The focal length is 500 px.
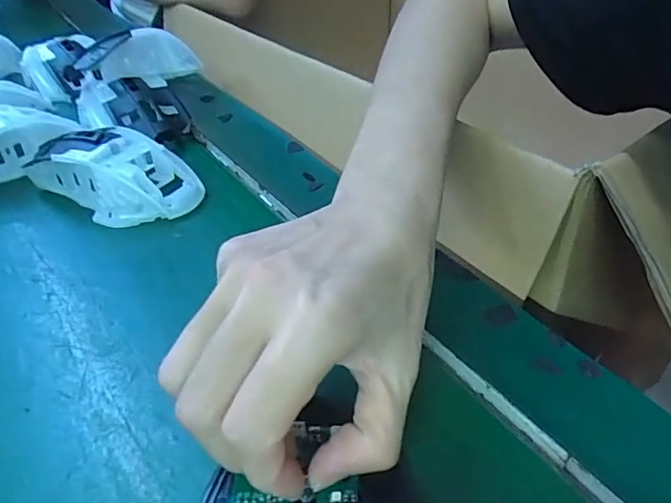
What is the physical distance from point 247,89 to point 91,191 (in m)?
0.21

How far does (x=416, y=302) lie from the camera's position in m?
0.19

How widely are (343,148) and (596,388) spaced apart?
0.30 metres

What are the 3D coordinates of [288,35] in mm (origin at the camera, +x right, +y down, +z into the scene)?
(-77, -356, 837)

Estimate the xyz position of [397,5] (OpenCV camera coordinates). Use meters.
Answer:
(0.094, -0.370, 0.752)

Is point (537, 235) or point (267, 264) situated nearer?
point (267, 264)

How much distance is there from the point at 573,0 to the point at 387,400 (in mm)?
229

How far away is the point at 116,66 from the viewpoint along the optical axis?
389mm

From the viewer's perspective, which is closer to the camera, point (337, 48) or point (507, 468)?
point (507, 468)

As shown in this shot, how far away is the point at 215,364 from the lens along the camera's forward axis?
6.28 inches

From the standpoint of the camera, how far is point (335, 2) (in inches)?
30.54

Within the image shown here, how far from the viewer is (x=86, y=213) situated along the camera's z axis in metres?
0.32

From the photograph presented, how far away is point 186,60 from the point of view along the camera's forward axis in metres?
0.43

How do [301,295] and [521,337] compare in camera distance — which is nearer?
[301,295]

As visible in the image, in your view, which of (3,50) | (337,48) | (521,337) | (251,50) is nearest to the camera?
(521,337)

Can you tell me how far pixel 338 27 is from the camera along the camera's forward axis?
33.80 inches

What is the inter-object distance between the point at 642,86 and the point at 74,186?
0.33 meters

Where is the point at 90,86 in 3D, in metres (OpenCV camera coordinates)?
(-0.181, -0.123, 0.390)

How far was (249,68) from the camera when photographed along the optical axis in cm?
45.0

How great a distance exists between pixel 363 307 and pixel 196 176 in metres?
0.21

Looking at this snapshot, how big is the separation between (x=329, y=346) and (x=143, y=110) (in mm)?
292

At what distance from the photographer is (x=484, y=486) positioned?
0.657 feet

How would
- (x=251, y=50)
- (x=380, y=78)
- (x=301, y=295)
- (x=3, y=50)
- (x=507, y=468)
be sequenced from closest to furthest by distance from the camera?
(x=301, y=295), (x=507, y=468), (x=380, y=78), (x=251, y=50), (x=3, y=50)
